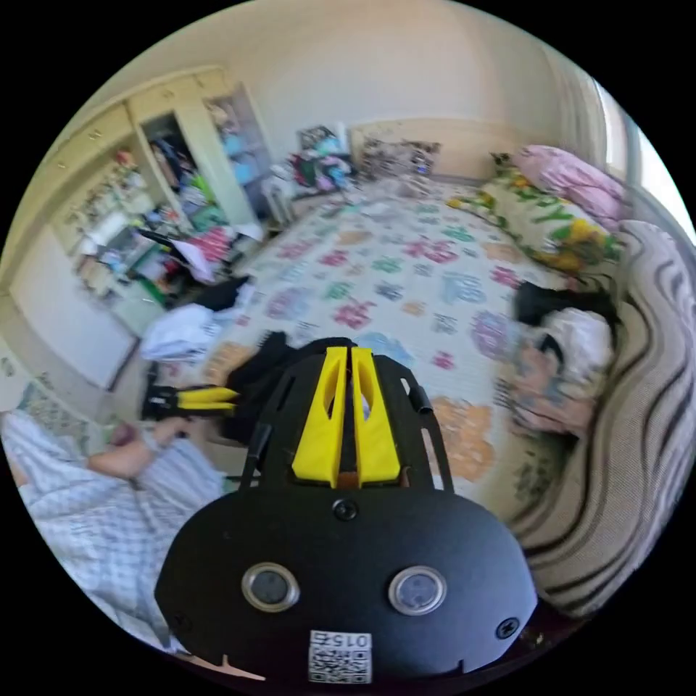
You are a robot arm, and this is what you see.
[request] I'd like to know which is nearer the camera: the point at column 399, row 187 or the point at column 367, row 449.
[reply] the point at column 367, row 449
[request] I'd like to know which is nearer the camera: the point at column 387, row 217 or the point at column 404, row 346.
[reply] the point at column 404, row 346
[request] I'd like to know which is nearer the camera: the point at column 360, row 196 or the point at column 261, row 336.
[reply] the point at column 261, row 336
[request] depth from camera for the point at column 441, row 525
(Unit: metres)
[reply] approx. 0.039 m
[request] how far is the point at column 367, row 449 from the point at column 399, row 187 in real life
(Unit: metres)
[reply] approx. 1.622 m
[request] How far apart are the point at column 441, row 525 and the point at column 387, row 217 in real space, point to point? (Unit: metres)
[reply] approx. 1.202 m
